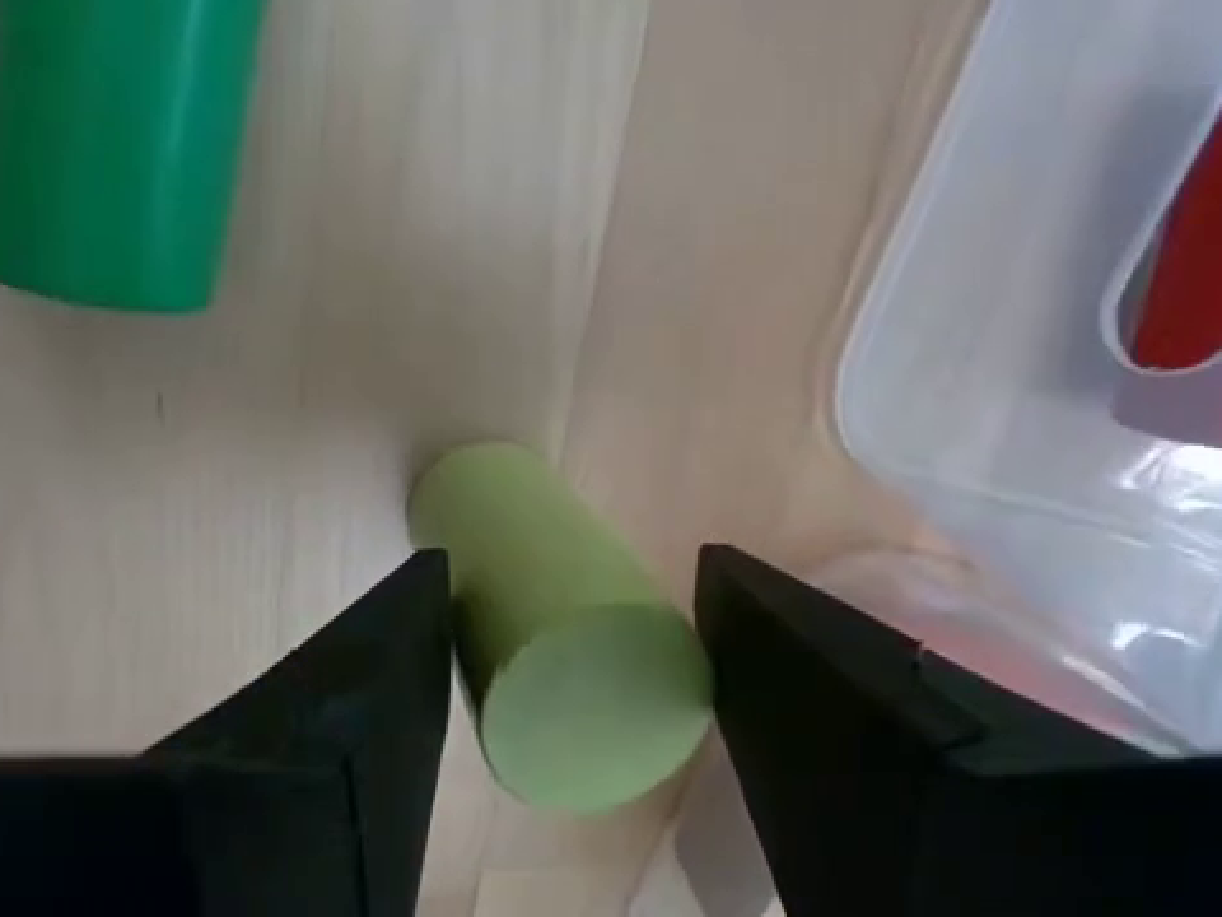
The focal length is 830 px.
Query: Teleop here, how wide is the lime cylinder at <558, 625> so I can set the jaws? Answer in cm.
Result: Somewhere near 2.4 cm.
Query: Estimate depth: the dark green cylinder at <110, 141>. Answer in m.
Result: I'd estimate 0.095 m.
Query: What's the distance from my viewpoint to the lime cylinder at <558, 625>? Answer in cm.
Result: It's roughly 9.1 cm from the lens.
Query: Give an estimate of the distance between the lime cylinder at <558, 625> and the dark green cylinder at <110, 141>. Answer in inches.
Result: 2.9 in
